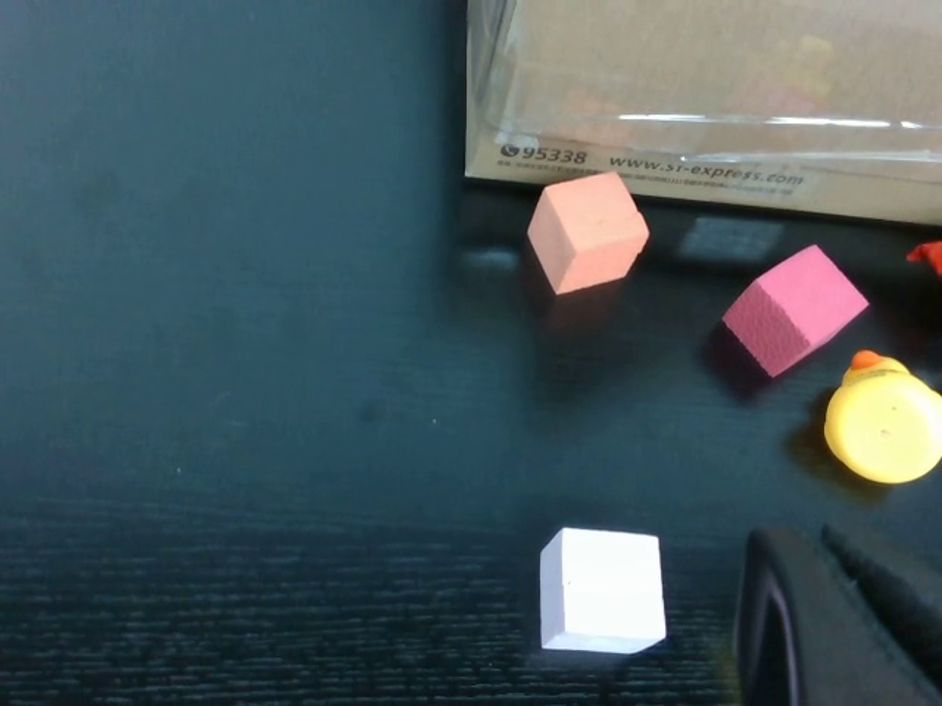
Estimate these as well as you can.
Input: Which one is farther, camera-wise: the pale cube at pixel [601, 589] or the orange cube at pixel [586, 231]? Tell me briefly.
Output: The more distant is the orange cube.
Input: Is the breadth of the orange cube at pixel [586, 231] smaller than 8 centimetres? Return a boolean.
Output: True
Input: Give your best guess for how wide the pale cube at pixel [601, 589] is. Tell me briefly.
Output: I'd say 4.5 centimetres.
